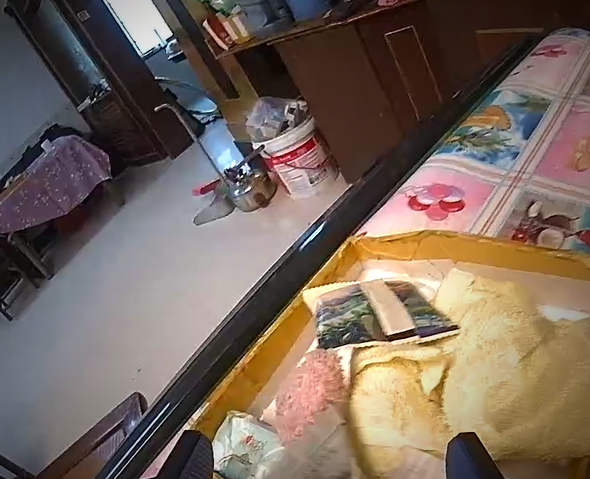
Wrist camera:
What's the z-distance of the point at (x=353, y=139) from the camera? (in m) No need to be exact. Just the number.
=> 1.8
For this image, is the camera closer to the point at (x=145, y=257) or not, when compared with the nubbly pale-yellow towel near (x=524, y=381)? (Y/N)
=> N.
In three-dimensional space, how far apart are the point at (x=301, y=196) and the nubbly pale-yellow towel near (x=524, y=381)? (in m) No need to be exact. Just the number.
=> 2.0
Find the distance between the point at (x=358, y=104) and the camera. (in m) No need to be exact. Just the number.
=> 1.6
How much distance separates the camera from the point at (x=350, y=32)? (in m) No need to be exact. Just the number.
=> 1.4
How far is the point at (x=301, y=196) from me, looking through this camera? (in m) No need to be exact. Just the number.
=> 2.1
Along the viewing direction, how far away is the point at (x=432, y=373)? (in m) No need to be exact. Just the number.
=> 0.2
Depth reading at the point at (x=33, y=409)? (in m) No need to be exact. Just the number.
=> 2.0
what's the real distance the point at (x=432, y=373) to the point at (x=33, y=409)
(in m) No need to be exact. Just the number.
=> 2.5
